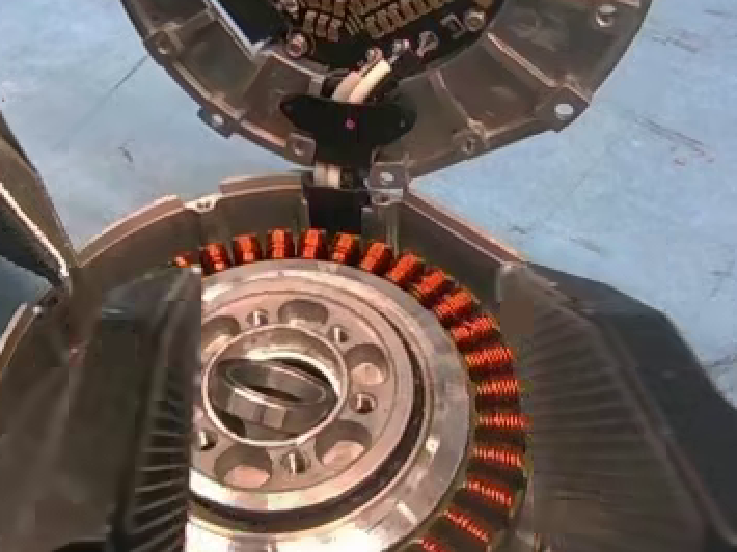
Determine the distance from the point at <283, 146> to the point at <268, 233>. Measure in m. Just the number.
0.017
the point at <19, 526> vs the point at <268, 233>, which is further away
point at <268, 233>
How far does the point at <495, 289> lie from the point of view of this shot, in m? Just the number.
0.151
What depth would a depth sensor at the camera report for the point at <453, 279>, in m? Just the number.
0.156
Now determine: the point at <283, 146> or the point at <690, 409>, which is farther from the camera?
point at <283, 146>
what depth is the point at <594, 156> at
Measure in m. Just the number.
0.216
